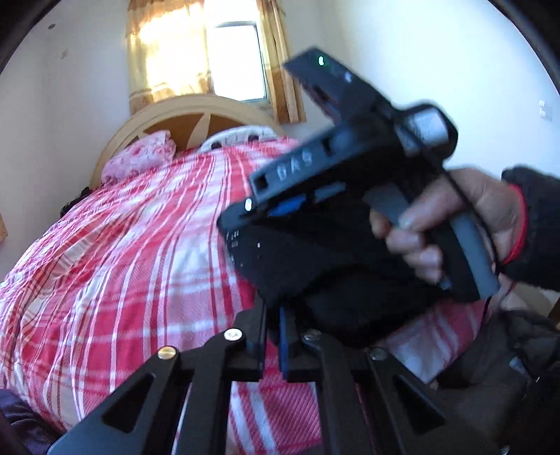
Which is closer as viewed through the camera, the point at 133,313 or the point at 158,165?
the point at 133,313

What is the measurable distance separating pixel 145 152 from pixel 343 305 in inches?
57.78

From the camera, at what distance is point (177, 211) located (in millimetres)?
411

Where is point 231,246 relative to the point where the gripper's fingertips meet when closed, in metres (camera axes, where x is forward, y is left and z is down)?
(0.034, 0.033, -0.029)

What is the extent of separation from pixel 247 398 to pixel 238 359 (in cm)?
7.3

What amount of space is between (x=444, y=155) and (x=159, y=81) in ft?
6.87

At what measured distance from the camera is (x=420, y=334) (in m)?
0.13

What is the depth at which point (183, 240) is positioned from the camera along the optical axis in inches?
9.67

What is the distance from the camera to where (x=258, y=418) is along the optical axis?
0.321ft

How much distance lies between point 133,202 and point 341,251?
64.9 cm

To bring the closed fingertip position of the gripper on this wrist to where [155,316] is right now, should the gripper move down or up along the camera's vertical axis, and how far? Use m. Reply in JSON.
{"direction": "down", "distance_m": 0.033}

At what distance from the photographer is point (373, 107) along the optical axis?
0.09 metres

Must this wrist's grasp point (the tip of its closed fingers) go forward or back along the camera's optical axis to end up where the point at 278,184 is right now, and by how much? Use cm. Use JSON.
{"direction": "back", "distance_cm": 2.7}

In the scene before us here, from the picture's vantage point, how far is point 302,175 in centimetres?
9.6

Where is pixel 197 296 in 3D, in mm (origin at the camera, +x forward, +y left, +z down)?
(172, 65, 50)

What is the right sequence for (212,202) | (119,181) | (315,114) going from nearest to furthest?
1. (212,202)
2. (119,181)
3. (315,114)

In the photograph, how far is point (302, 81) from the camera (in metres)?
0.11

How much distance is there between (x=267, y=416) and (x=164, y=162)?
4.579 ft

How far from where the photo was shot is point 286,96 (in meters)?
1.61

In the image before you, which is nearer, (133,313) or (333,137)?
(333,137)

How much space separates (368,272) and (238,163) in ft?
2.50

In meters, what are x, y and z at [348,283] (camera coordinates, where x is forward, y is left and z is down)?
(0.124, -0.046, 0.028)

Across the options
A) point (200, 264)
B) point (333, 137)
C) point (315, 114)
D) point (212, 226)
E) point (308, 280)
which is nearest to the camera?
point (333, 137)

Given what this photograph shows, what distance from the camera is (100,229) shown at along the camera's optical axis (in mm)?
378

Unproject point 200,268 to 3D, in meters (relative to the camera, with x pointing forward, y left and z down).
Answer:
(0.199, 0.072, 0.029)

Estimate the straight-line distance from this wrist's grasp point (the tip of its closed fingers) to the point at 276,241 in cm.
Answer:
3.6

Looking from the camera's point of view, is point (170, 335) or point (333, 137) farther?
point (170, 335)
